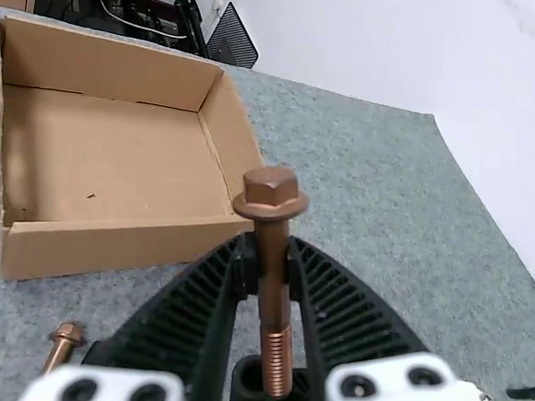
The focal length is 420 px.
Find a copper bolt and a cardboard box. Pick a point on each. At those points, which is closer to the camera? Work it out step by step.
Copper bolt: at (68, 336), depth ≈ 26.9 cm
Cardboard box: at (130, 147), depth ≈ 40.4 cm
Depths: 26.9 < 40.4
Answer: copper bolt
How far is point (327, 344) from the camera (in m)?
0.087
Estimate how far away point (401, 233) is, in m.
0.523
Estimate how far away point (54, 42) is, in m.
0.361
